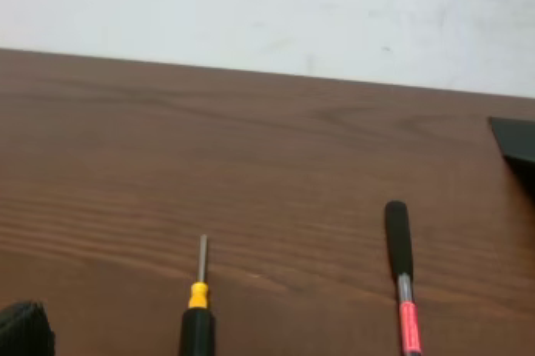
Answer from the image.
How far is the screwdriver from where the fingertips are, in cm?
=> The gap is 19.2 cm.
